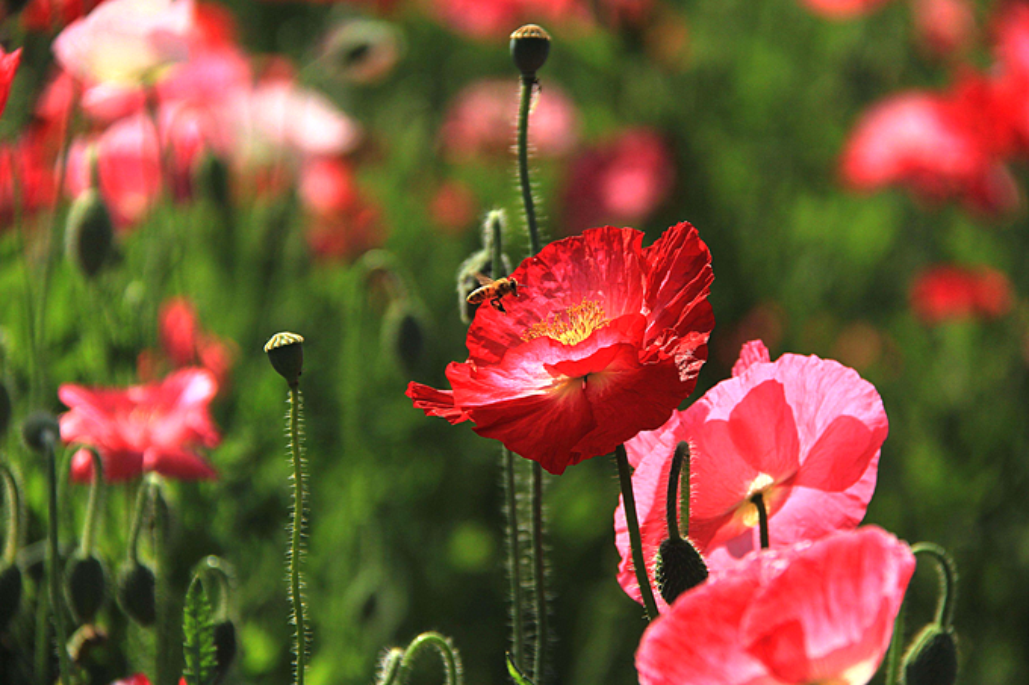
- How long is the blurred pink flower at (763, 455) from one end to the other, in cm? Tell me briefly.
- Somewhere around 6.8 centimetres.
- Tell me how wide the curved stem at (634, 531) is. Give it in cm. Tell me briefly.
- Probably around 0.2 centimetres.
- How far does the camera sit from the curved stem at (634, 531), in cm? Tell me briefly.
- Approximately 34.7 centimetres.
- From this photo, how wide is the green stem at (524, 162), in cm? Tell me briefly.
- roughly 0.2 centimetres
- Tell me how far into the scene the green stem at (524, 162) sits, measured from the camera. Give it in cm. Tell me briefly.
- 40.8 centimetres.
